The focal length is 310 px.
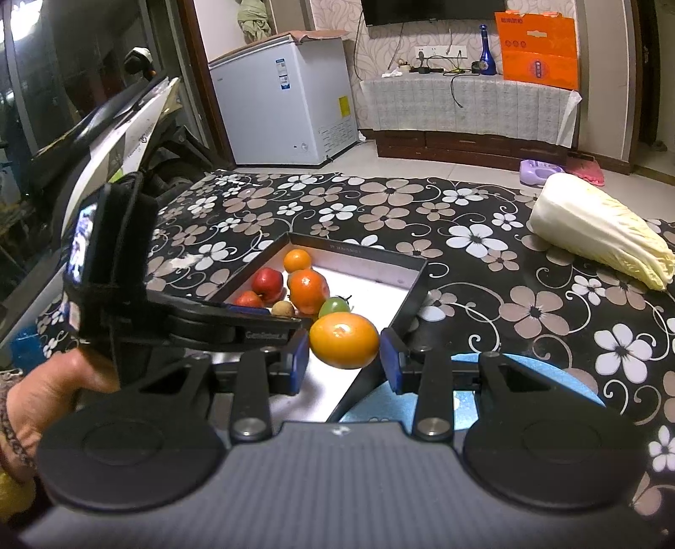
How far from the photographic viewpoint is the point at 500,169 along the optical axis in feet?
4.999

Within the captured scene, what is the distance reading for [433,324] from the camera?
0.271 m

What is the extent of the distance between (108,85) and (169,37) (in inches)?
24.66

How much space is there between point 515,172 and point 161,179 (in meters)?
1.762

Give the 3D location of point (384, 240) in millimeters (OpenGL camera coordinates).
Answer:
(53, 25, -391)

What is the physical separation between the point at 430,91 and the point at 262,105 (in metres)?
1.055

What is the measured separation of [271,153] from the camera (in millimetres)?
2036

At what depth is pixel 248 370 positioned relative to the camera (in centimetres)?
8.3

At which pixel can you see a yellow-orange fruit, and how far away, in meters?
(344,340), 0.144 meters

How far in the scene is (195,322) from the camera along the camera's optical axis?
0.479ft

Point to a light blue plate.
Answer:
(556,375)

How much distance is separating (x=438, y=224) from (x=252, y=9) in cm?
247.2

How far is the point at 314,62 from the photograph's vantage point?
1.622 m

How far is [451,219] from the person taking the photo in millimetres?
402

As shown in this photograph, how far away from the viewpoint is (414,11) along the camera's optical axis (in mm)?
1465

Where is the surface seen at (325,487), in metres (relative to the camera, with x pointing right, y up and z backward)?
(-0.003, -0.036, -0.039)

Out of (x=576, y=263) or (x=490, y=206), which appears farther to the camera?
(x=490, y=206)

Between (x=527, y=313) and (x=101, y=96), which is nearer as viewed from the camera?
(x=527, y=313)

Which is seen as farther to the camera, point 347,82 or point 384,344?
point 347,82
